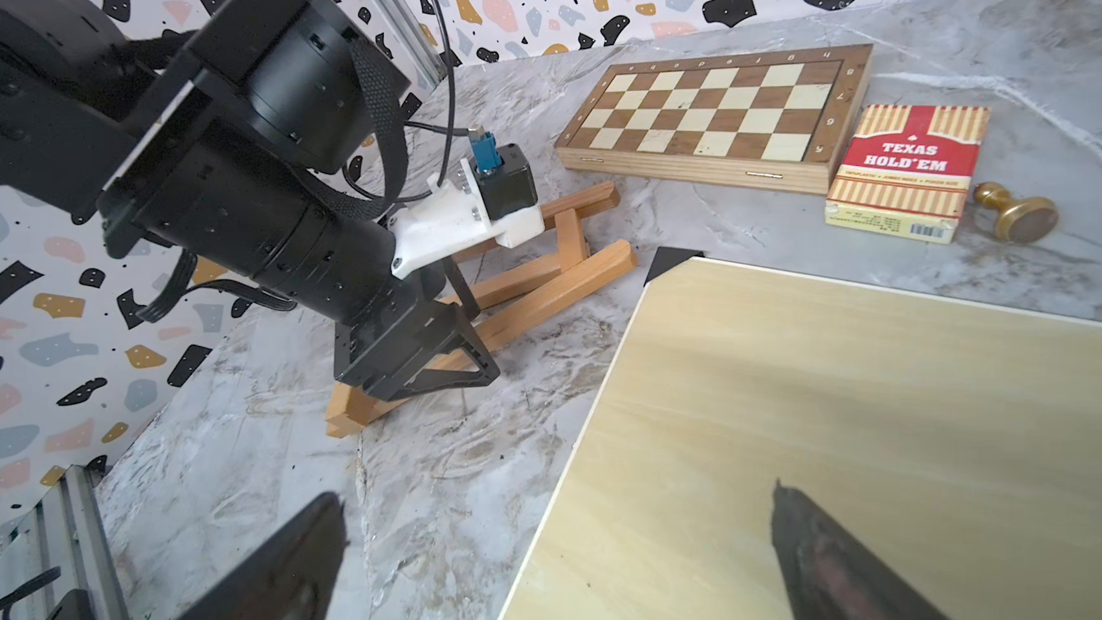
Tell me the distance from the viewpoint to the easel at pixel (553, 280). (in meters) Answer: Its depth is about 0.325 meters.
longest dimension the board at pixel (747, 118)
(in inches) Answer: Somewhere around 9.4 inches.
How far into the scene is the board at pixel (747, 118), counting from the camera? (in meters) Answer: Around 0.337 meters.
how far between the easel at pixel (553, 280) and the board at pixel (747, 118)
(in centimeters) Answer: 19.0 centimeters
